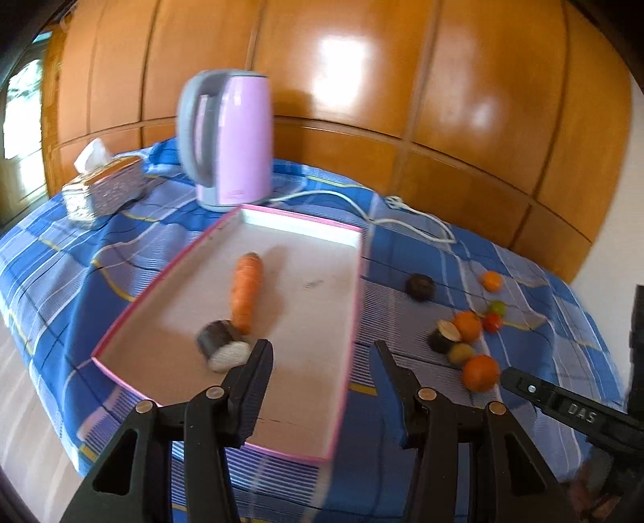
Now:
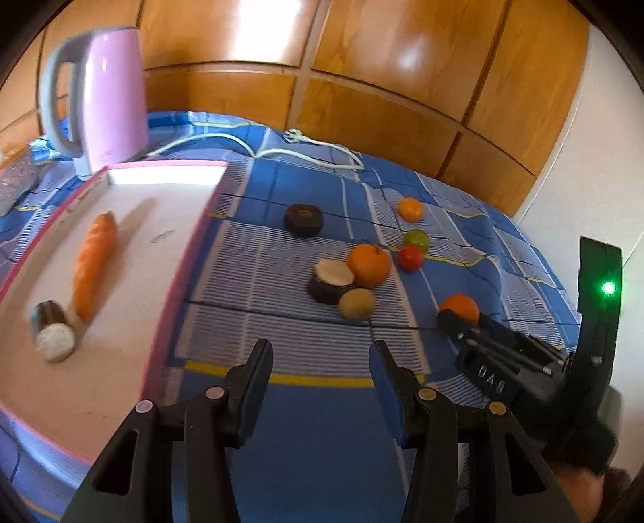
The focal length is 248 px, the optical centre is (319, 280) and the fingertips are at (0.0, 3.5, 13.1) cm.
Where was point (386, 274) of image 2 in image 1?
[478, 334]
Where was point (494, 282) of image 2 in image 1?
[551, 342]
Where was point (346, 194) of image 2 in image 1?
[445, 265]
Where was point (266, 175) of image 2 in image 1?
[385, 242]
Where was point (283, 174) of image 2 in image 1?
[397, 243]
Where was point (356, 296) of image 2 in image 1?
[462, 349]
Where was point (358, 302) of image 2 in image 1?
[464, 353]
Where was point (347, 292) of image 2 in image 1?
[457, 345]
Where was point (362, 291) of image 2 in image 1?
[466, 345]
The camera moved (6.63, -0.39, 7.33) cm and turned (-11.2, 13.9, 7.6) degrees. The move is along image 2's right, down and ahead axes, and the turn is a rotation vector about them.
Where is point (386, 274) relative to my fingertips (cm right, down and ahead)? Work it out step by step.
In image 1: (478, 334)
Lens distortion: too large to triangulate
Estimated depth ~ 20.8 cm
Right of the camera = (x - centre x) * depth / focal length = (386 - 319) * 20.8 / 248 = 5.6 cm
Down from the camera = (y - centre y) * depth / focal length = (274 - 280) * 20.8 / 248 = -0.5 cm
Offset = (right, down, depth) - fingertips = (5.6, -0.5, 20.8) - (0.0, 3.5, 13.1) = (5.6, -4.0, 7.7) cm
Would the fingertips close on that exact spot? no
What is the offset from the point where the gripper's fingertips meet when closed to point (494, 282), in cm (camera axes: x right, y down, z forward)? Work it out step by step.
In image 1: (551, 342)
Lens distortion: too large to triangulate
Estimated depth ~ 24.8 cm
Right of the camera ~ 21.4 cm
Down from the camera ~ 0.2 cm
Offset = (right, down, depth) - fingertips = (21.4, 0.2, 24.8) - (0.0, 3.5, 13.1) = (21.4, -3.3, 11.7) cm
Would the fingertips close on that exact spot? no
